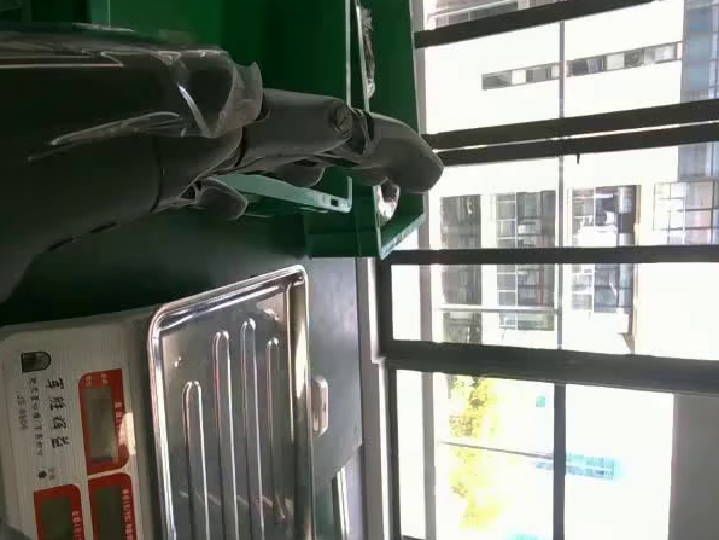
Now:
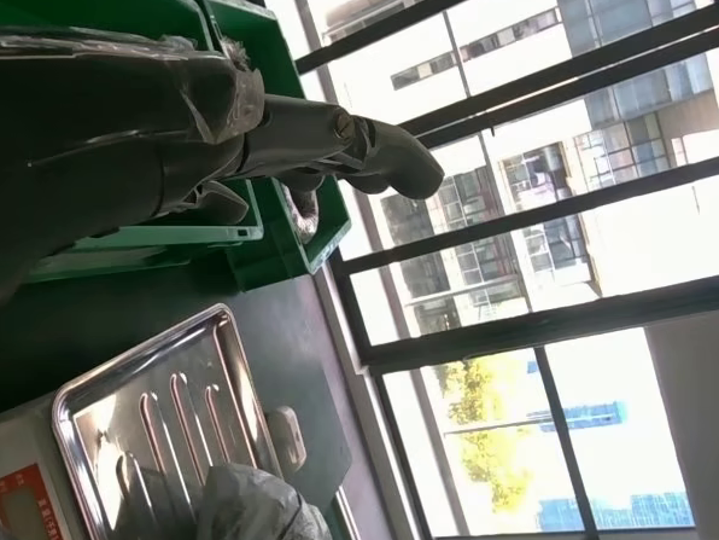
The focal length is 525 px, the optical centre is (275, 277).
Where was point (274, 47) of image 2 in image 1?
[399, 20]
